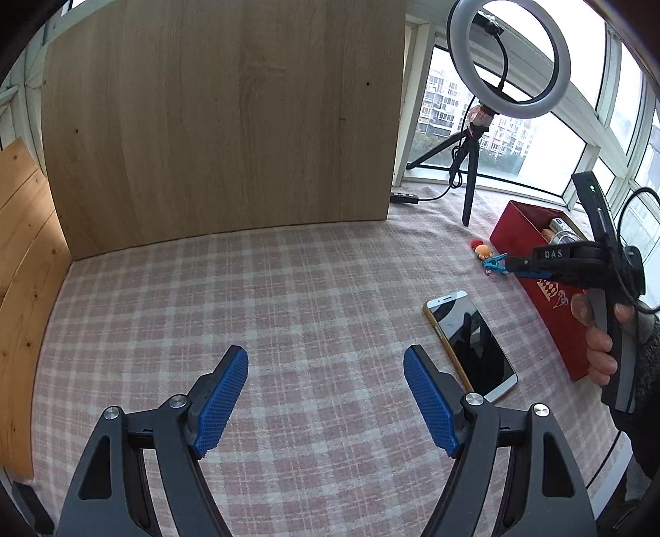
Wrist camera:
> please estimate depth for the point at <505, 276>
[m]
Roughly 0.335 metres from the viewpoint.
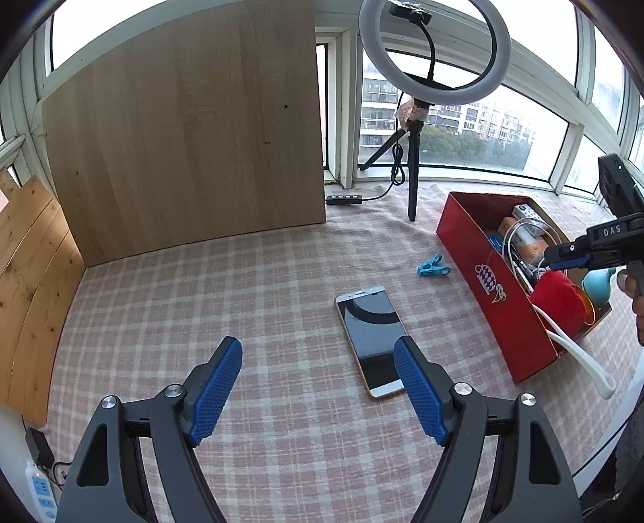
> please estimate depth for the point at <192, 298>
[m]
Roughly 0.334 metres from the viewpoint.
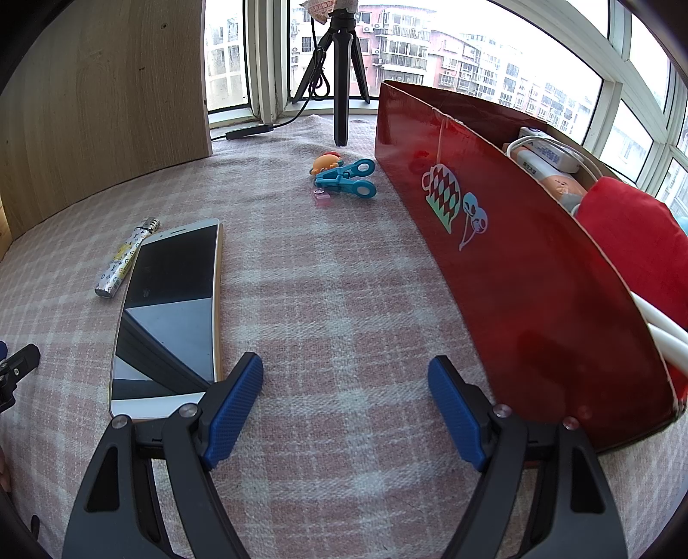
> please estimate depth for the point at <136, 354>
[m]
Roughly 0.107 metres from the viewpoint.
